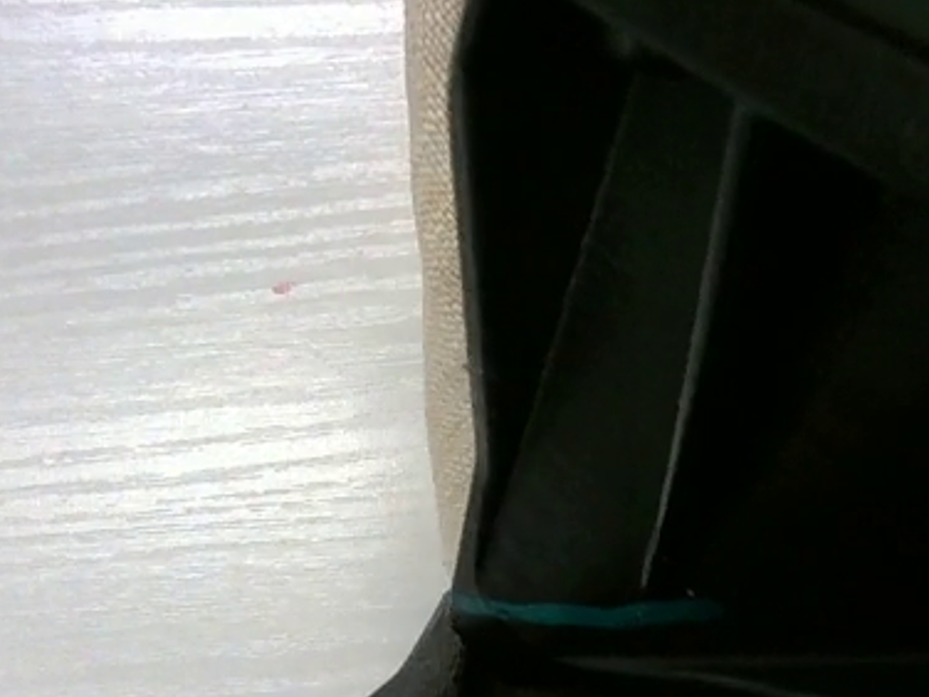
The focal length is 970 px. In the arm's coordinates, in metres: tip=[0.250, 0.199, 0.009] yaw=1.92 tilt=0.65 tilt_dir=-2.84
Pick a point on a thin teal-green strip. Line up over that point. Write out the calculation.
Thin teal-green strip: at (579, 616)
Spot straight below the gripper: (523, 624)
Offset right in the image ≈ 0.005 m
Offset up in the image ≈ 0.019 m
Image right, in the arm's axes = (cos(yaw), sin(yaw)) = (cos(1.92), sin(1.92)) = (-0.342, 0.940)
Image up, in the arm's axes = (-sin(yaw), cos(yaw)) = (-0.940, -0.342)
Move = offset right × image right + offset up × image up = 0.005 × (-0.342, 0.940) + 0.019 × (-0.940, -0.342) = (-0.020, -0.002) m
Target = tip + move = (0.250, 0.199) + (-0.020, -0.002) = (0.230, 0.197) m
Distance to move = √((-0.020)² + (-0.002)²) = 0.02010 m
Lined up to begin with (within 0.02 m)? 0.02010 ≥ 0.02, so no
